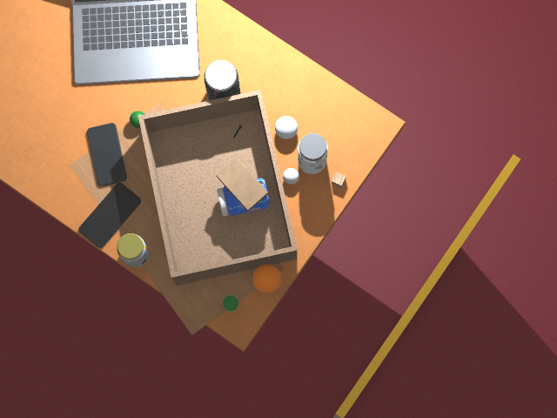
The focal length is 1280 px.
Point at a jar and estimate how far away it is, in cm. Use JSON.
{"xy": [132, 250], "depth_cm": 300.2}
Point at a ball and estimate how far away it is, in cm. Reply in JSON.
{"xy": [285, 127], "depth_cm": 311.7}
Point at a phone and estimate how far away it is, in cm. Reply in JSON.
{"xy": [110, 215], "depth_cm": 312.2}
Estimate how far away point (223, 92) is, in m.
3.06
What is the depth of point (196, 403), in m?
3.87
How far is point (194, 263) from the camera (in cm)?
310.0
